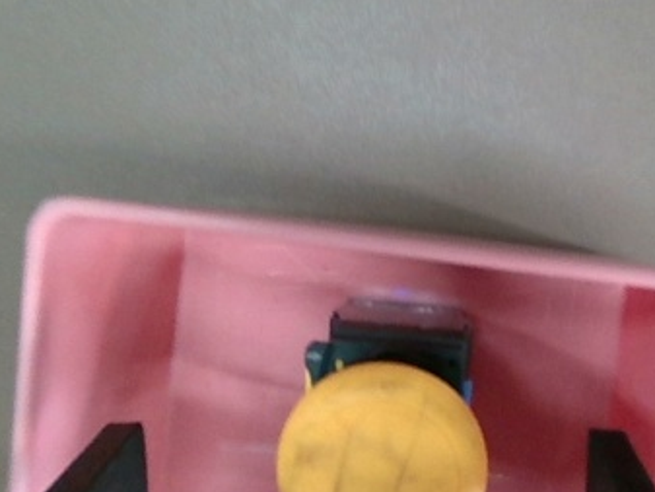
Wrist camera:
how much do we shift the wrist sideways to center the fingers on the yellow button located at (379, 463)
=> For the yellow button located at (379, 463): 0.3cm to the right.
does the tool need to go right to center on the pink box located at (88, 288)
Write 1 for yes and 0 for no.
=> 0
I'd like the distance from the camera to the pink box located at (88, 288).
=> Close to 16.3cm.
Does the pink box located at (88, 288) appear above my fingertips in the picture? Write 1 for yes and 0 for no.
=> 1.
